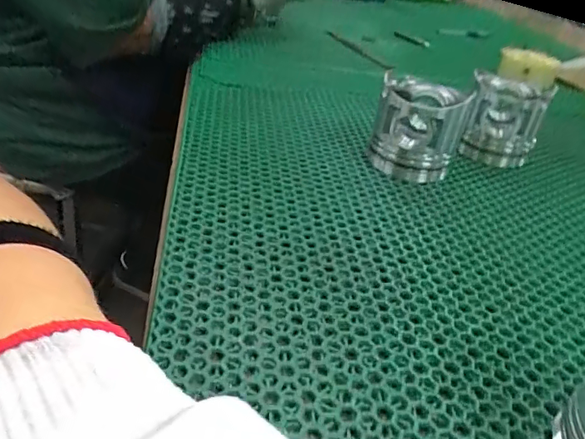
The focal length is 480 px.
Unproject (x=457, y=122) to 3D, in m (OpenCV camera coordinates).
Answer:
(0.166, -0.097, 0.484)

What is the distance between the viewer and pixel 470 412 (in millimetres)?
279

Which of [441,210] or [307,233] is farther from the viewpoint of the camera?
[441,210]

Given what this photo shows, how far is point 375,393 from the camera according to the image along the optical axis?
0.930ft

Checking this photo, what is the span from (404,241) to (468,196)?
0.131m

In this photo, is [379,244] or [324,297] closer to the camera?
[324,297]

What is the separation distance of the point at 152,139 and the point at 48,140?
206 millimetres

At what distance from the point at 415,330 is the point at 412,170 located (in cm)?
22.3

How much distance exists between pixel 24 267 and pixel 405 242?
304 mm

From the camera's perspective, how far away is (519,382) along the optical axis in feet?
0.994

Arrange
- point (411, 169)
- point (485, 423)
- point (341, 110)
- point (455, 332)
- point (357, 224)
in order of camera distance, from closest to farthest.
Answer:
1. point (485, 423)
2. point (455, 332)
3. point (357, 224)
4. point (411, 169)
5. point (341, 110)

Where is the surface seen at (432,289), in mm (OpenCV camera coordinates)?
(106, 53, 366)

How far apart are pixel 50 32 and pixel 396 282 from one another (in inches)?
28.36

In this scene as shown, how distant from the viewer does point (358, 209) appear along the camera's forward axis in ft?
1.490

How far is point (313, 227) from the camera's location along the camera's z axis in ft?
1.384

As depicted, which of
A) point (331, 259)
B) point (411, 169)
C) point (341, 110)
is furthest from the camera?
point (341, 110)

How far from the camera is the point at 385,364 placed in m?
0.302

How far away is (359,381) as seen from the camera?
291 millimetres

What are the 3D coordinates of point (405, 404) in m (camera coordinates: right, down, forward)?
(0.065, 0.107, 0.279)

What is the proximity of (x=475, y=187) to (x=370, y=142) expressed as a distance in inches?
4.94

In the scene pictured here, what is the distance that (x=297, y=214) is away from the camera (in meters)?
0.440

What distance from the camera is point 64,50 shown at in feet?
2.665
